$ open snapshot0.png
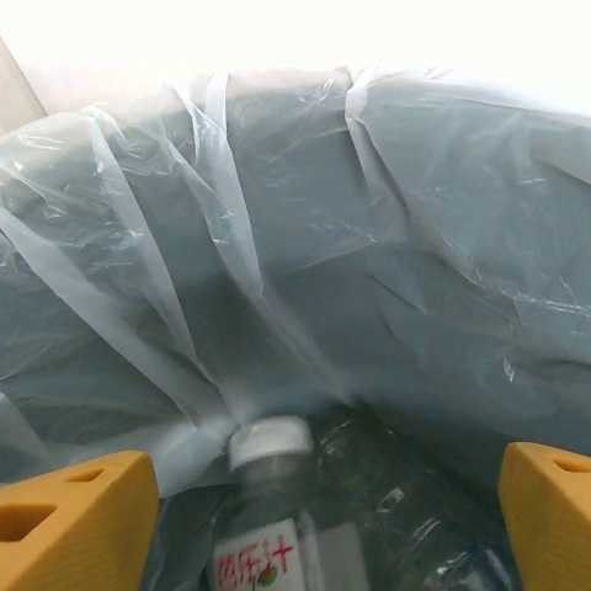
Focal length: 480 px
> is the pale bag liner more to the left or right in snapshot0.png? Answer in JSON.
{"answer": "right"}
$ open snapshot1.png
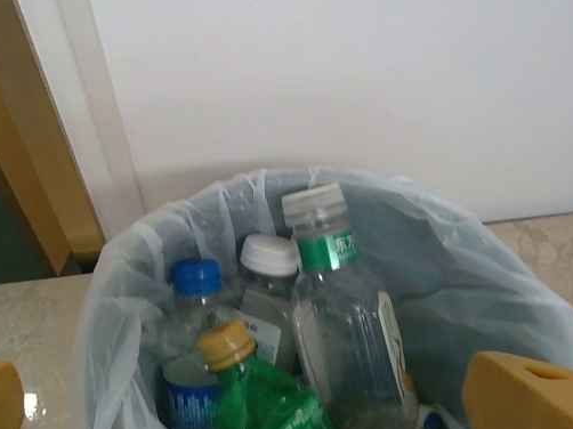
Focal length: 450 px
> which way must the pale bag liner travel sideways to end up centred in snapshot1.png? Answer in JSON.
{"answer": "right"}
